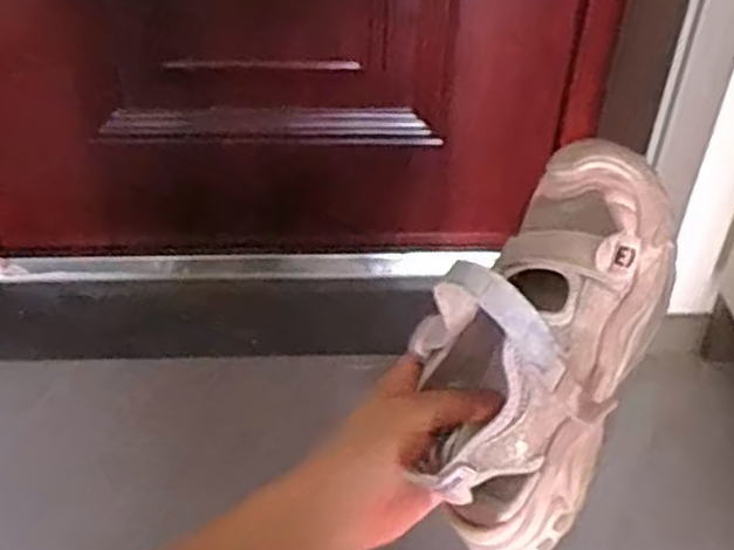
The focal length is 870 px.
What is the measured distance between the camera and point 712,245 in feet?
3.987

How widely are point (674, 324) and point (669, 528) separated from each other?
1.059ft

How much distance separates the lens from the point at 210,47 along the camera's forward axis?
136.1 cm

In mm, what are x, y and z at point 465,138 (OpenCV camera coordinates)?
(155, -215, 1361)

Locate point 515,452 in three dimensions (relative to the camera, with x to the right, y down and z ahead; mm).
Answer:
(73, 87, 426)

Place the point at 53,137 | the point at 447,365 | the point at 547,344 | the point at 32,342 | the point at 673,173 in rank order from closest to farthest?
the point at 547,344, the point at 447,365, the point at 673,173, the point at 53,137, the point at 32,342

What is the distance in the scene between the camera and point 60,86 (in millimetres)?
1334

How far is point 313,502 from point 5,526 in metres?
0.805

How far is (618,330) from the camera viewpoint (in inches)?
17.35

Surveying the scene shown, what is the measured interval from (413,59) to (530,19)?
0.189 meters

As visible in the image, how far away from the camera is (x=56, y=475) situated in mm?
1161

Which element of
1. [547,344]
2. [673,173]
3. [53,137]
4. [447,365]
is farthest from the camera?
[53,137]

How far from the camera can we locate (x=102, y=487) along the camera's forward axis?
115.1 centimetres

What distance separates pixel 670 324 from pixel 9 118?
106.5cm

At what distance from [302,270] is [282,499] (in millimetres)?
1118

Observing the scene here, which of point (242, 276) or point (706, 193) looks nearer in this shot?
point (706, 193)

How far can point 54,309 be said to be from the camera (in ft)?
4.988

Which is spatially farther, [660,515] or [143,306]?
[143,306]

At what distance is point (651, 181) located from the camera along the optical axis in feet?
1.521

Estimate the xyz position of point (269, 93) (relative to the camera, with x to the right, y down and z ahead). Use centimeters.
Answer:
(-15.3, -28.7, 136.6)

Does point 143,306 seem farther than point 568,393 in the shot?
Yes

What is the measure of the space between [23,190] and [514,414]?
3.913 feet

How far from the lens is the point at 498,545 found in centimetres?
44.3
